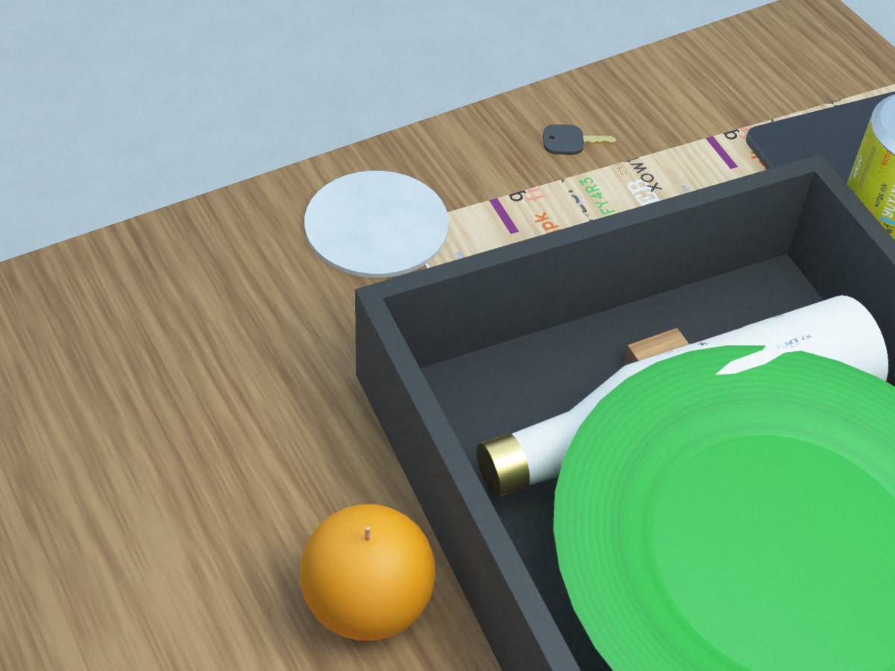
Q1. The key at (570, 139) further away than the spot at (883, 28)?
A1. no

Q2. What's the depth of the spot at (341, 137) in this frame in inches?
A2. approx. 81.7 inches

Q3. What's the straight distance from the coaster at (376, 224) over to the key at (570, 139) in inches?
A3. approx. 6.1 inches

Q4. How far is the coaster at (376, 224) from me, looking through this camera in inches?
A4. approx. 34.7 inches

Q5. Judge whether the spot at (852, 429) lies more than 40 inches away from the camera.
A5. no

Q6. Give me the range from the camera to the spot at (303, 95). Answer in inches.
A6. approx. 83.9 inches

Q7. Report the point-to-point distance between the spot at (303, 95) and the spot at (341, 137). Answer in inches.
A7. approx. 4.4 inches

